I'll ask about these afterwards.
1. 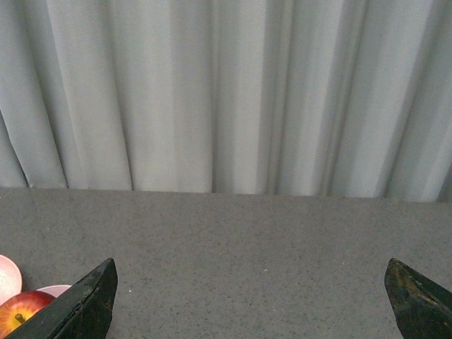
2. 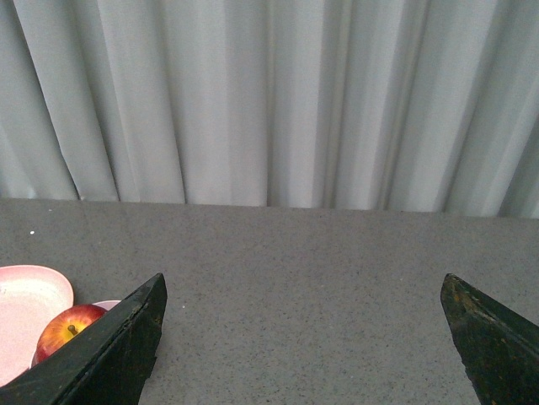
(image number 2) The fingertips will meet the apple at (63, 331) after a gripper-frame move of 0.209 meters left, 0.196 meters down and 0.142 meters forward.
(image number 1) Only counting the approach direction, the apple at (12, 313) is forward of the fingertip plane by 0.144 meters.
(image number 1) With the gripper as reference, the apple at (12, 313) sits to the left.
